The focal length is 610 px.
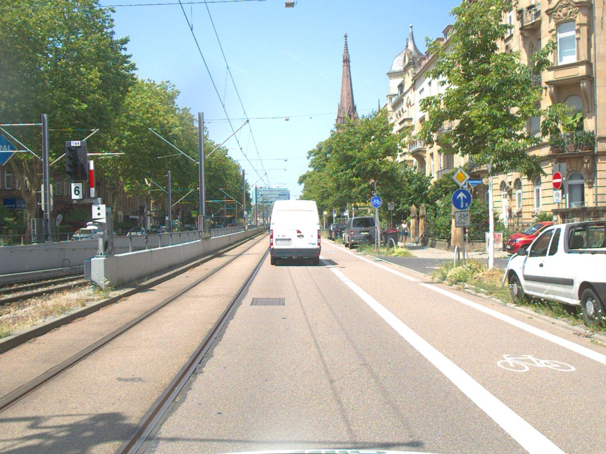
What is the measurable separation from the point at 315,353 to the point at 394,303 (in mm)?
5180

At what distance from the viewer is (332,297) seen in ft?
43.9

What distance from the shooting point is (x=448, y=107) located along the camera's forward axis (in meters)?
16.0

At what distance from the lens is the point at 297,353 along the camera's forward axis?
7359 millimetres

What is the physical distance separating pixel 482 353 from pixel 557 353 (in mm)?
928

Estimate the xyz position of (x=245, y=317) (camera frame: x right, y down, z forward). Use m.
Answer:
(-0.97, 1.46, 10.36)

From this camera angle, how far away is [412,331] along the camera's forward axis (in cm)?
909

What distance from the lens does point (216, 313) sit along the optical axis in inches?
425

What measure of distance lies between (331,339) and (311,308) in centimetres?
301

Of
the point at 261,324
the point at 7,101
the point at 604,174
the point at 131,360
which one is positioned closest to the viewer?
the point at 131,360

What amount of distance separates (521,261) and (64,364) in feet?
28.1

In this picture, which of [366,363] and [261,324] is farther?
[261,324]

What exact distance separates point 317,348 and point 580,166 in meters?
28.7

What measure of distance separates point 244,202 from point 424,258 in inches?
1541

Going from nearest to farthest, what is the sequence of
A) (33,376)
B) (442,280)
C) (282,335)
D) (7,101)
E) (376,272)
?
(33,376), (282,335), (442,280), (376,272), (7,101)

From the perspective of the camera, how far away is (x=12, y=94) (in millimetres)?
40059

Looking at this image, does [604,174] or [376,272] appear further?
[604,174]

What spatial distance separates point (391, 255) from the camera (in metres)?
30.5

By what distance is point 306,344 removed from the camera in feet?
26.5

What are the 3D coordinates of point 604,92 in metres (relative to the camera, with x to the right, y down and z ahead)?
(15.54, -6.63, 31.43)

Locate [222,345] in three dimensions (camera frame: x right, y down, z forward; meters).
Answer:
(-1.04, 1.46, 7.93)

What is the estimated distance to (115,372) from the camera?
6.36m

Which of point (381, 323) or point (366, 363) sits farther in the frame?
point (381, 323)
